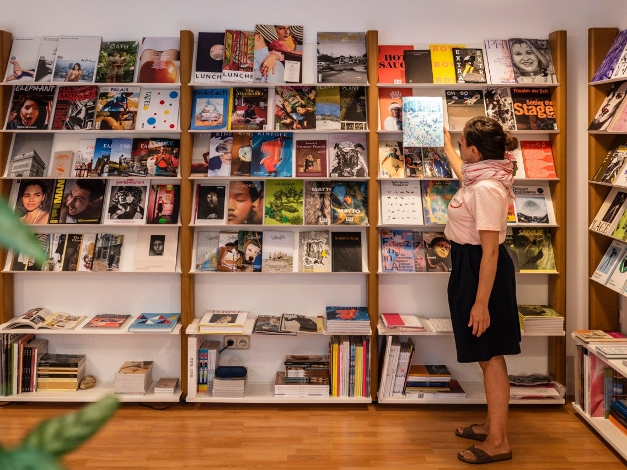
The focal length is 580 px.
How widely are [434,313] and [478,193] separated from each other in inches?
45.2

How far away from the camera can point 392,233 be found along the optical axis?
11.7 feet

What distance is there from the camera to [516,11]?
347 cm

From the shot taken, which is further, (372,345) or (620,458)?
(372,345)

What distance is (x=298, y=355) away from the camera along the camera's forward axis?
360 cm

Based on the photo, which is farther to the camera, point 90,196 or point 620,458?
point 90,196

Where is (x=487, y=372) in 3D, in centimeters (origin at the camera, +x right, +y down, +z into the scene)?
(86, 69, 290)

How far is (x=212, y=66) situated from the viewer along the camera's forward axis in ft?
11.2

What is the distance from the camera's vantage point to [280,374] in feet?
11.6

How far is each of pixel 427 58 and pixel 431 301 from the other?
148cm

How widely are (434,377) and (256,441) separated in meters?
1.12

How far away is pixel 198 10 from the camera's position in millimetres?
3460

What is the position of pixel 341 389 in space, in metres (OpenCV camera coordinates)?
(0.16, 0.92, 3.44)

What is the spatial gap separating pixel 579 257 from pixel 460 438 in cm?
136

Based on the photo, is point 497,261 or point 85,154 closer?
point 497,261

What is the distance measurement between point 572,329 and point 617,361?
70 cm

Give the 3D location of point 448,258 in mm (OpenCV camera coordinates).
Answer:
(812, 143, 3493)

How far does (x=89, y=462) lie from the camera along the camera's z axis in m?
2.81

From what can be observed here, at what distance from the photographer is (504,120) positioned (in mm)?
3439

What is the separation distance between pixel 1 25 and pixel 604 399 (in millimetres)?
4083

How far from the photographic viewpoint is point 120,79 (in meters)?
3.41
